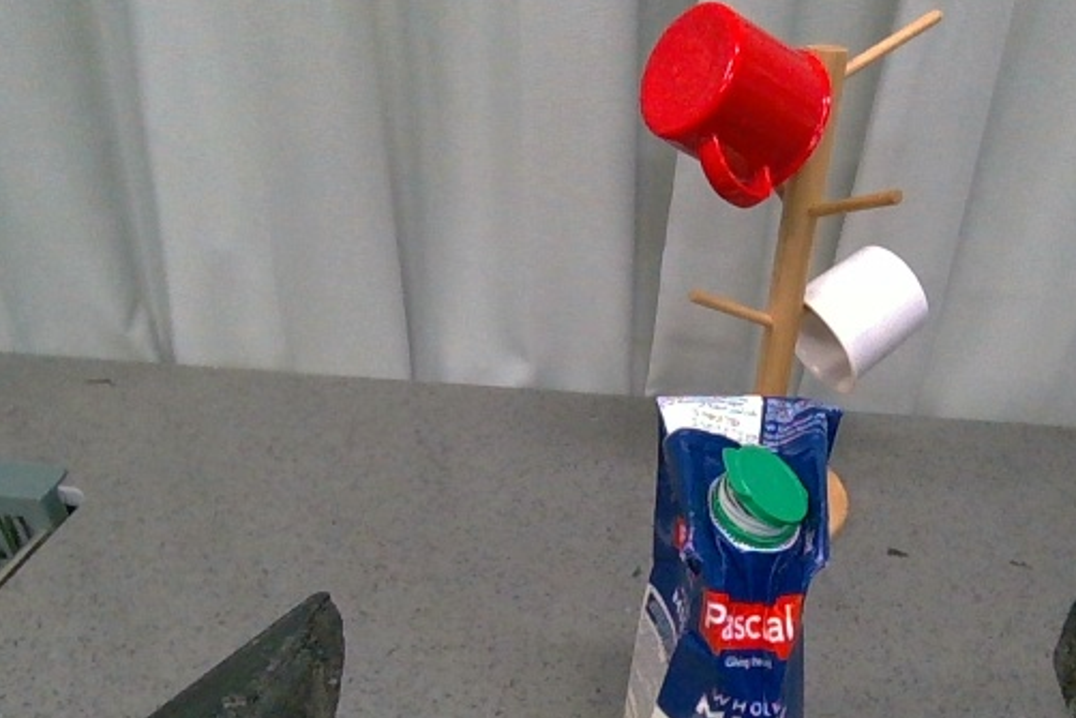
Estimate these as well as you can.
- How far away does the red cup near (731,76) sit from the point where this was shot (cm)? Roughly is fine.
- 39 centimeters
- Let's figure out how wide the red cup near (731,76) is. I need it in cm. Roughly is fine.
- 9 centimeters
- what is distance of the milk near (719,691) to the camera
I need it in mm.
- 277 millimeters
